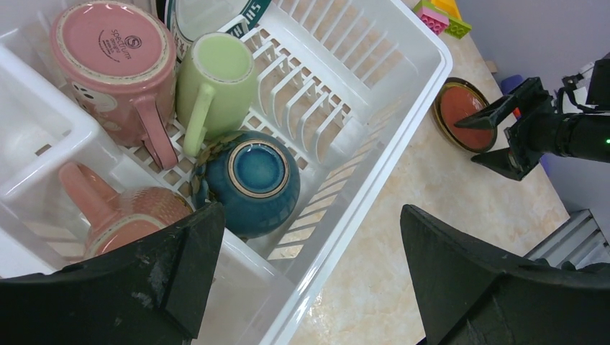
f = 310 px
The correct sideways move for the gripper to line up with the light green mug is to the left.
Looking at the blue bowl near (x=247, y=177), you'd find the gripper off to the right in this shot.
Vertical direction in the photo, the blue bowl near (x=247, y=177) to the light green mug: up.
